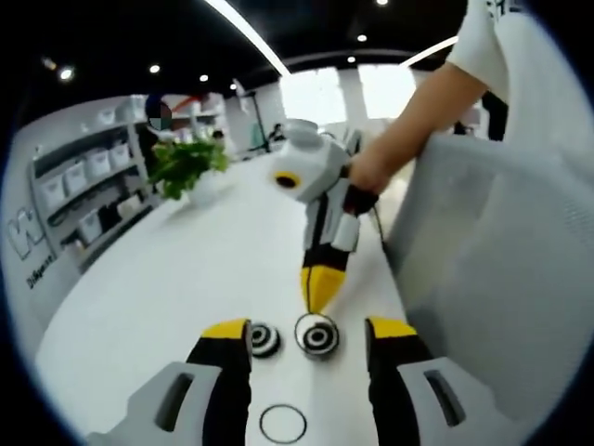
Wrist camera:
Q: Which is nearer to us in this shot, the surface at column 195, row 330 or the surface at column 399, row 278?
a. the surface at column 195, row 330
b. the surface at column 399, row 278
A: a
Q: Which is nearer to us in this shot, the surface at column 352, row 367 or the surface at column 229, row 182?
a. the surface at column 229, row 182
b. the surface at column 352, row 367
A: b
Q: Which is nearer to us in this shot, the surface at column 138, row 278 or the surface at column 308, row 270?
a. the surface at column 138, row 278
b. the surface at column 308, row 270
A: b
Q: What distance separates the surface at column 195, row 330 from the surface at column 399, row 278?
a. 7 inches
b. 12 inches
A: b
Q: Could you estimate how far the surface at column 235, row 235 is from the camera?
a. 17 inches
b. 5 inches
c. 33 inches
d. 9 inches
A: a
